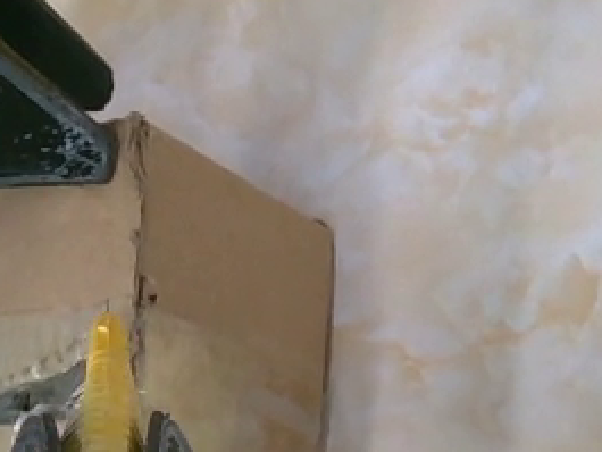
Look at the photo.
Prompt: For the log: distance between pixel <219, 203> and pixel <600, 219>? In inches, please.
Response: Just about 4.4 in.

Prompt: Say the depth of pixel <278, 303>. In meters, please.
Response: Maybe 0.287 m.

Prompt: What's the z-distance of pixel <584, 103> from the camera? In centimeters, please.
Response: The depth is 29.3 cm.

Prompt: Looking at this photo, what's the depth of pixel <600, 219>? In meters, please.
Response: Maybe 0.280 m.

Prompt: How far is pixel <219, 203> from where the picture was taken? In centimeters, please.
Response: About 26.7 cm from the camera.

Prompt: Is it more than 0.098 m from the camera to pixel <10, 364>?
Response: yep

